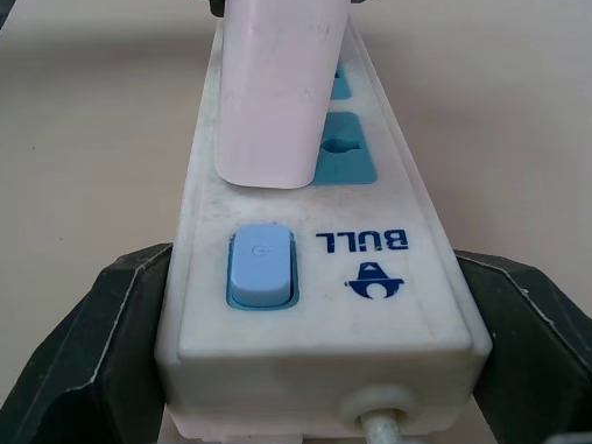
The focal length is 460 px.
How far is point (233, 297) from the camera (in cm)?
7.8
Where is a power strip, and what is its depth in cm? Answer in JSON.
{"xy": [378, 329], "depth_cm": 7.3}
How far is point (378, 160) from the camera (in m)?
0.108
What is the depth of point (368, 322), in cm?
7.5
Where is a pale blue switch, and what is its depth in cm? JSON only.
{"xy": [261, 246], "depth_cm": 8.3}
